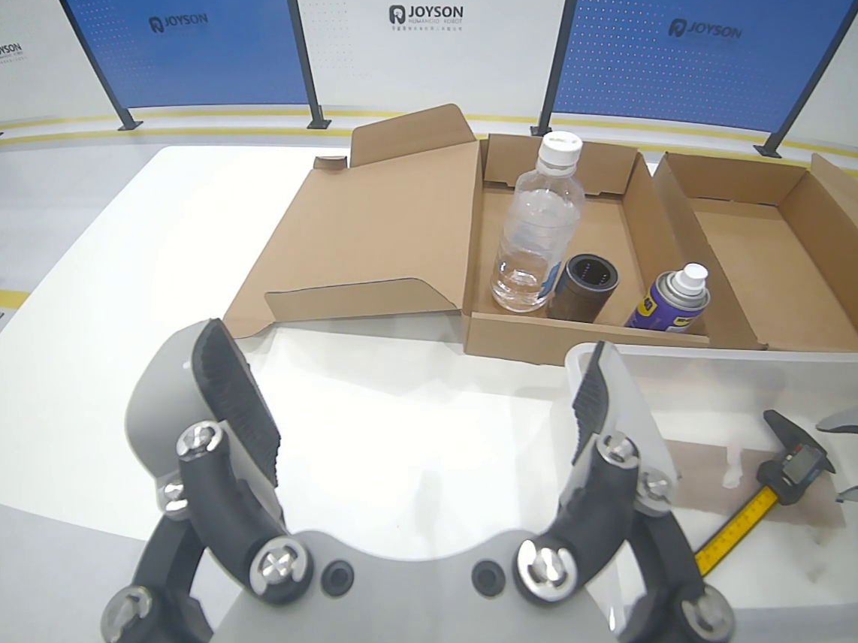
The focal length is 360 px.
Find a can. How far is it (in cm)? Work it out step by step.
Pixel: (672, 303)
Edges: (655, 331), (699, 264)
Size in pixels = √((699 − 655)² + (331 − 264)²) = 80 px
True size ≈ 6.4 cm
Depth = focal length × true size / size in pixels = 360 × 6.4 / 80 = 28.8 cm
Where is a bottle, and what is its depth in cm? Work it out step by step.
Pixel: (537, 227)
Edges: (507, 212), (574, 232)
Size in pixels = √((574 − 507)² + (232 − 212)²) = 70 px
True size ≈ 6.0 cm
Depth = focal length × true size / size in pixels = 360 × 6.0 / 70 = 30.9 cm
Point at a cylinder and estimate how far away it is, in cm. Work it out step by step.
Pixel: (584, 275)
Edges: (559, 280), (606, 302)
Size in pixels = √((606 − 559)² + (302 − 280)²) = 52 px
True size ≈ 4.7 cm
Depth = focal length × true size / size in pixels = 360 × 4.7 / 52 = 32.5 cm
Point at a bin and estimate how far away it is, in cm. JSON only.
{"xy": [727, 358], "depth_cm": 25.7}
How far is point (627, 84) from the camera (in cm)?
201.8
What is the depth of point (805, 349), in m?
0.360
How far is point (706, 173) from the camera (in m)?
0.482
